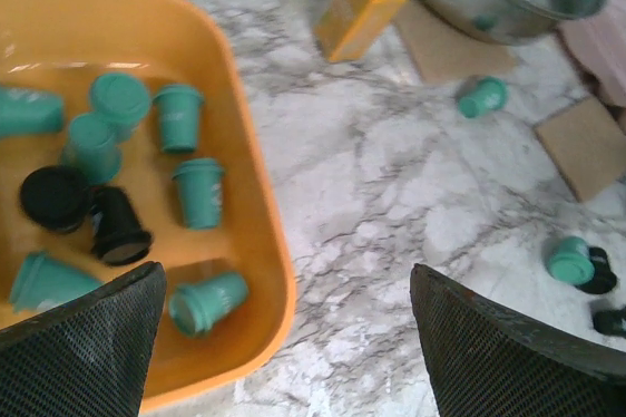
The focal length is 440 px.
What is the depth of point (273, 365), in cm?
29.6
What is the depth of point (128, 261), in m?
0.267
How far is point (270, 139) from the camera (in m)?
0.354
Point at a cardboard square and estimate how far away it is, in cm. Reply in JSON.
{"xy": [584, 141], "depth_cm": 51.6}
